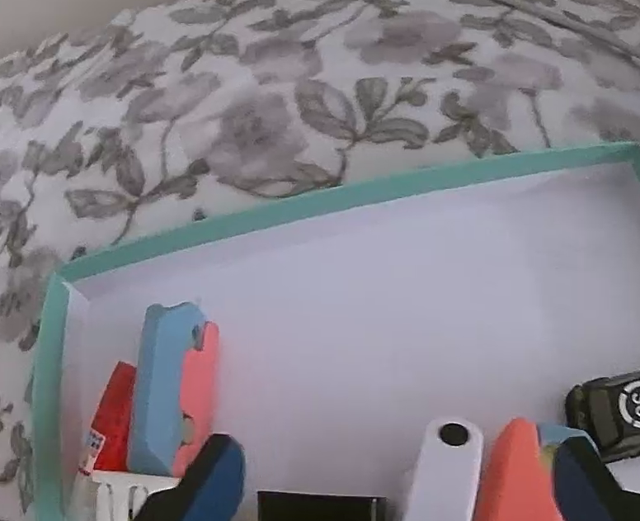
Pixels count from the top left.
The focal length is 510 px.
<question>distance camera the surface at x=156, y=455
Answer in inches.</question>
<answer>6.2 inches</answer>
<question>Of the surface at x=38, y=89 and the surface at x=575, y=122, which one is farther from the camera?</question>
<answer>The surface at x=38, y=89</answer>
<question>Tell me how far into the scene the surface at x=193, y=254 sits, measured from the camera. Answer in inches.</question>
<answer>9.2 inches</answer>
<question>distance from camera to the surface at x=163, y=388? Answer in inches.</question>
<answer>6.7 inches</answer>
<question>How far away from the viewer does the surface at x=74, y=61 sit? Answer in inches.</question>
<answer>15.0 inches</answer>
